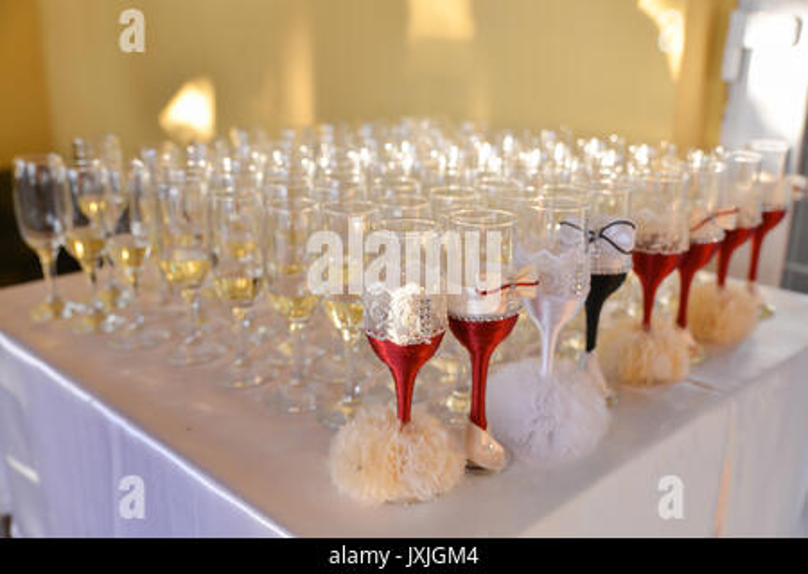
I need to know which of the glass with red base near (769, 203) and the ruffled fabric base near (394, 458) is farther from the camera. The glass with red base.
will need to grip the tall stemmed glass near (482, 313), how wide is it About 5.5 cm.
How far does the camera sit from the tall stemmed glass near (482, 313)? About 94.4 cm.
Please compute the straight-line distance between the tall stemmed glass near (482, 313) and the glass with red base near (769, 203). About 56.3 cm.
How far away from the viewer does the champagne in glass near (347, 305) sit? About 102.5 cm.
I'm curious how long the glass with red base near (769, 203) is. About 20.3 cm.
